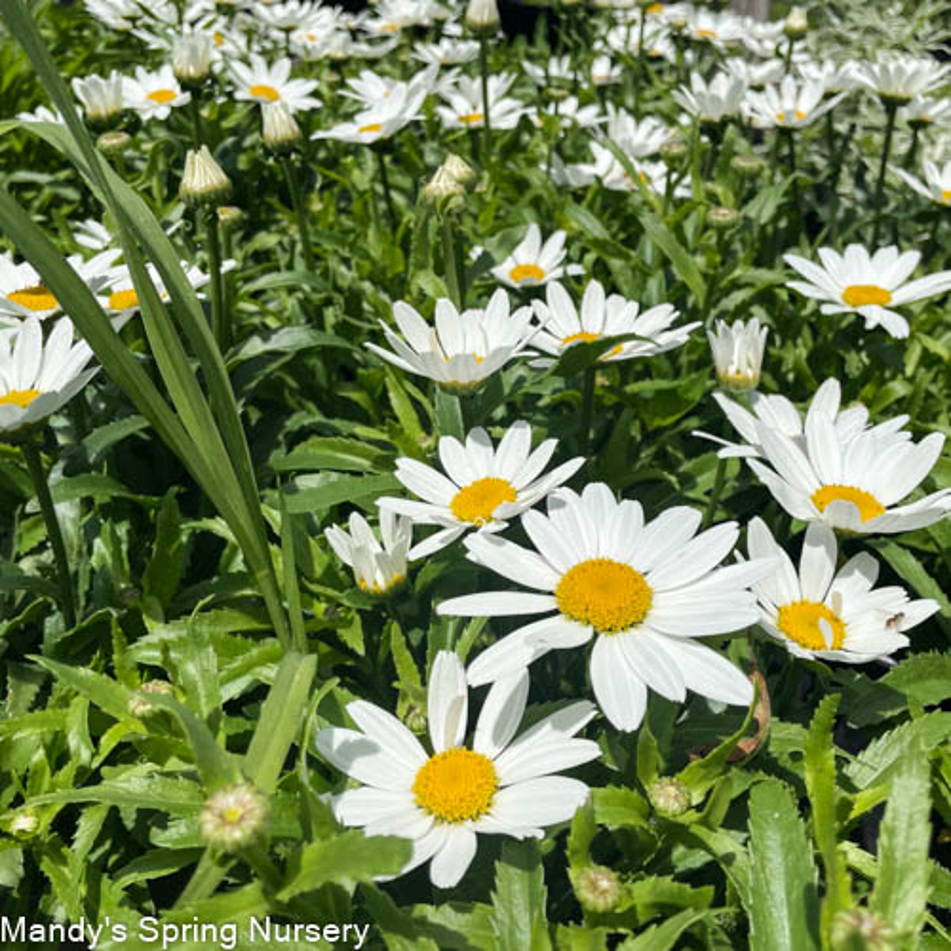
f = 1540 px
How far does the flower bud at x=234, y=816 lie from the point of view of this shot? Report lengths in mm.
Approx. 308 mm.
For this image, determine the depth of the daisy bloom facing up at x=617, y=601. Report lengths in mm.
Approx. 372 mm.
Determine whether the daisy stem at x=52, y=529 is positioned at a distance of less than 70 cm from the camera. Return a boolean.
True
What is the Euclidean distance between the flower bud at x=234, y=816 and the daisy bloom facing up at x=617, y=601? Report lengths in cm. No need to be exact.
Approx. 11 cm.
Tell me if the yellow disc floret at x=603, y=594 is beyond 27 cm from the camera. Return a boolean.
True
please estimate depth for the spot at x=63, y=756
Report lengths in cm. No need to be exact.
Approx. 43 cm.
